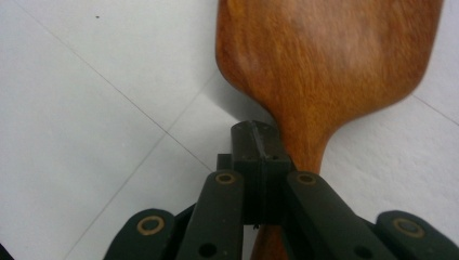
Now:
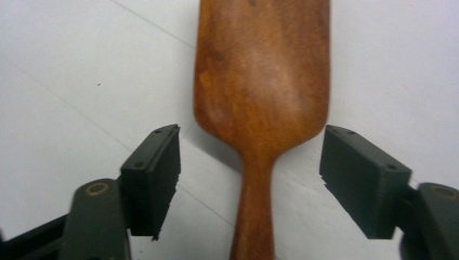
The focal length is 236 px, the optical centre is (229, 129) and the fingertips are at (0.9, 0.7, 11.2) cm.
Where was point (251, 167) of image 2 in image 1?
[294, 142]
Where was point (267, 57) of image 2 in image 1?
out of view
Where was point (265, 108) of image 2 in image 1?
[328, 53]
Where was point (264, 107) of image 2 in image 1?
[326, 51]
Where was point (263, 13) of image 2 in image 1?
out of view
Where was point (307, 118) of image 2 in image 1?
[394, 73]
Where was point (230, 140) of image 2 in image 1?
[266, 99]
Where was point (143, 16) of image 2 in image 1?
out of view
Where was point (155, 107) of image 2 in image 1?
[166, 50]
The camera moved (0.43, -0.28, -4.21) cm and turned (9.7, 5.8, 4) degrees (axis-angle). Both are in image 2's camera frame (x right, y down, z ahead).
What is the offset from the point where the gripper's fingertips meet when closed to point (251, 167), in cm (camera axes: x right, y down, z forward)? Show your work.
In image 1: (294, 142)
Lens distortion: small
With the camera's turn undone = (294, 142) rotated by (-9.7, -5.8, -4) degrees = (272, 178)
Parallax in x = 272 - 251 = 21 px
Pixels from centre = 272 - 229 = 43 px
Depth = (focal length * move right - pixels from centre * move ahead) / parallax = (236 * 0.43 - 43 * (-4.21)) / 21 = (101.48 - (-181.03)) / 21 = 282.51 / 21 = 13.5 cm
Right of the camera = (x - centre x) * depth / focal length = (251 - 229) * 13.5 / 236 = 1.3 cm
Down from the camera = (y - centre y) * depth / focal length = (167 - 129) * 13.5 / 236 = 2.2 cm
Offset = (right, down, depth) - fingertips = (1.3, 2.2, 13.5) - (0.9, 0.7, 11.2) = (0.4, 1.5, 2.3) cm
Is that point where the fingertips would close? no
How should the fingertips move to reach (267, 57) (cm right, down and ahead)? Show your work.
In image 1: out of view, so can't triangulate
Depth by eye ≈ 13.5 cm
Right of the camera = (x - centre x) * depth / focal length = (267 - 229) * 13.5 / 236 = 2.2 cm
Down from the camera = (y - centre y) * depth / focal length = (57 - 129) * 13.5 / 236 = -4.1 cm
Offset = (right, down, depth) - fingertips = (2.2, -4.1, 13.5) - (0.9, 0.7, 11.2) = (1.3, -4.8, 2.3) cm
Is that point where the fingertips would close? no
